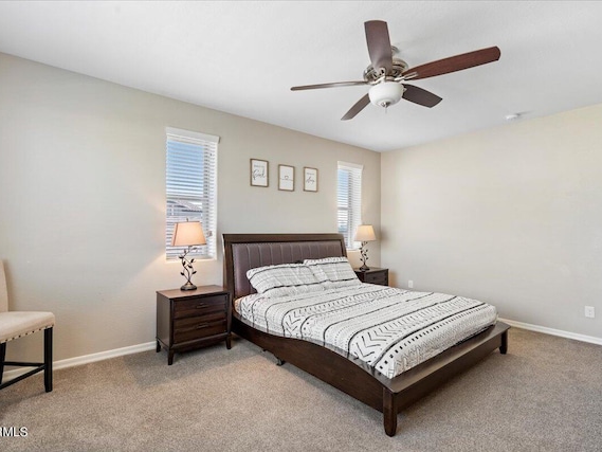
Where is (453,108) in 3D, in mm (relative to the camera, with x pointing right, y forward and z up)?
(1778, 3795, 1375)

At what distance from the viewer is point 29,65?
2686mm

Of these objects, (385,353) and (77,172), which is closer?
(385,353)

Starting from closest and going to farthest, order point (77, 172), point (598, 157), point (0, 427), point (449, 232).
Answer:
point (0, 427), point (77, 172), point (598, 157), point (449, 232)

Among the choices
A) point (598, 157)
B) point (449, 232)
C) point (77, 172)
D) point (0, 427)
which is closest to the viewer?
point (0, 427)

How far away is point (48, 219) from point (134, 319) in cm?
123

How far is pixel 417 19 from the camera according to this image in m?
2.21

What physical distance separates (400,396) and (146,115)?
11.2 feet

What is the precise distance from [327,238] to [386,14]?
3.18 m

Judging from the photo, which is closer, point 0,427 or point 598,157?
point 0,427

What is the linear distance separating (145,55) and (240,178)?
5.63 feet

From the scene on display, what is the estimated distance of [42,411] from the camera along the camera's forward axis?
2.13m

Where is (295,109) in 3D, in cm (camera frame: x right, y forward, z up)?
(-7, 381, 139)

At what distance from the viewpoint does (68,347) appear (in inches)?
111

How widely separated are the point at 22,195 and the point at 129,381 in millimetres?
1824

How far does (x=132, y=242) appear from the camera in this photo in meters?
3.20

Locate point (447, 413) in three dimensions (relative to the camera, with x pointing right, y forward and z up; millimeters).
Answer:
(1004, 2235, -1292)

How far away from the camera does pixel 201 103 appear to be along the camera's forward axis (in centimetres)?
362

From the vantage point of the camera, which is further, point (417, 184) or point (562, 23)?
point (417, 184)

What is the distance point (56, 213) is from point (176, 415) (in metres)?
2.05

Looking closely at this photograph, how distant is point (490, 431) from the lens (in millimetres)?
2054

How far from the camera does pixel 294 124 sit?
4355mm

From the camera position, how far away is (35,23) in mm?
2212
